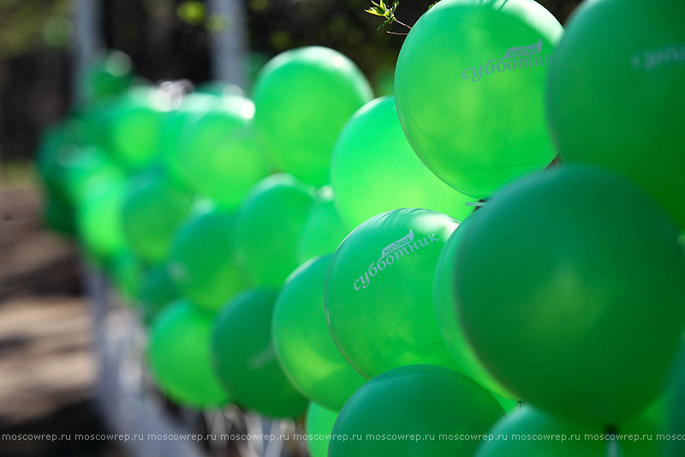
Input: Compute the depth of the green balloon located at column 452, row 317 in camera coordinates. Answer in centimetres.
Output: Around 160.9 cm.
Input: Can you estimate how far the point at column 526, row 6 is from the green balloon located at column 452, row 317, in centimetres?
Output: Around 43.5 cm.
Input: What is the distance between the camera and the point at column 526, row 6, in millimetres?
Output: Around 1678 mm.
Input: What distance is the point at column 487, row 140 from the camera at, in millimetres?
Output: Around 1669 mm.
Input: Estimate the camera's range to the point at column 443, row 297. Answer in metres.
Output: Around 1.628 m.
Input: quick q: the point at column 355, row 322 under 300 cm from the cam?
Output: Yes.
